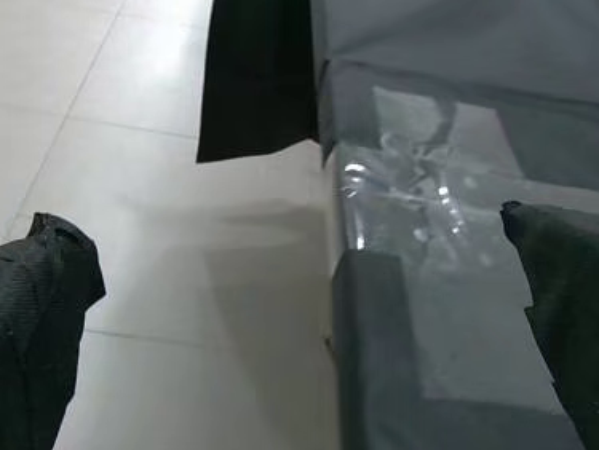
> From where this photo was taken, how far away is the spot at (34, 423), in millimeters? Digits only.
79
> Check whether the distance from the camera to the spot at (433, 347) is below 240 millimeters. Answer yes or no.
Yes
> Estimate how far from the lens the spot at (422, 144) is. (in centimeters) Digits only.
25.7
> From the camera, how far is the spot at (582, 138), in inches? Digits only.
11.3
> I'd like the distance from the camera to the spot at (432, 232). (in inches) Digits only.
8.5
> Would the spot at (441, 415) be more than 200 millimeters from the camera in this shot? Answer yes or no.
No
